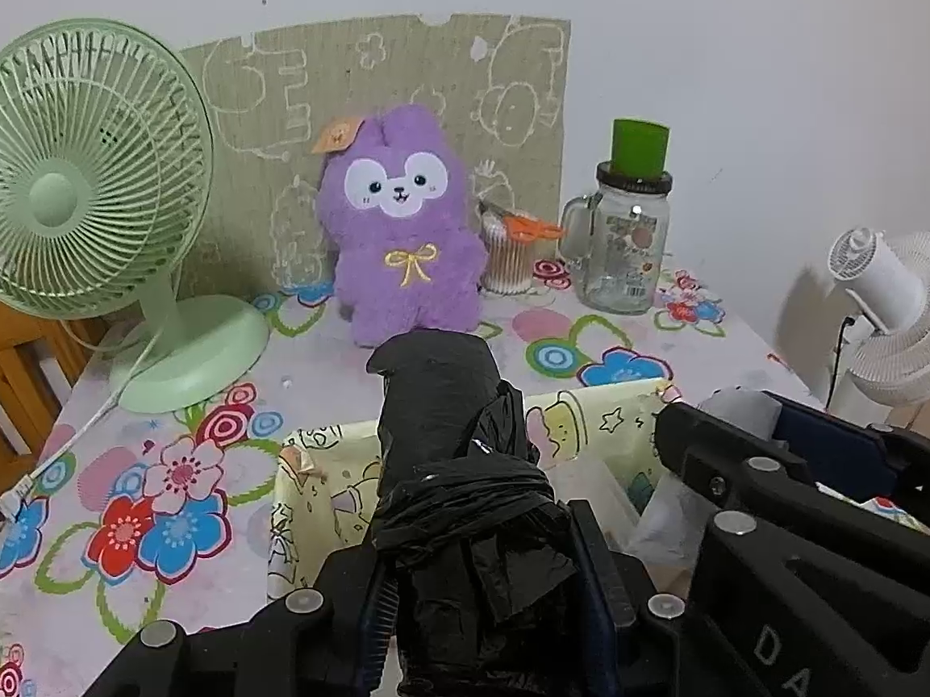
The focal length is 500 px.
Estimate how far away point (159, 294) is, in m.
0.367
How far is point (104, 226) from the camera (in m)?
0.234
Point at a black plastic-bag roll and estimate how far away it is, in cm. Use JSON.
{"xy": [472, 528], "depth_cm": 9.0}
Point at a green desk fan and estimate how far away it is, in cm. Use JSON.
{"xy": [86, 135], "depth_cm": 19.5}
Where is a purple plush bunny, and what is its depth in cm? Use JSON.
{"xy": [391, 201], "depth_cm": 39.7}
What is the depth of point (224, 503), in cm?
29.8
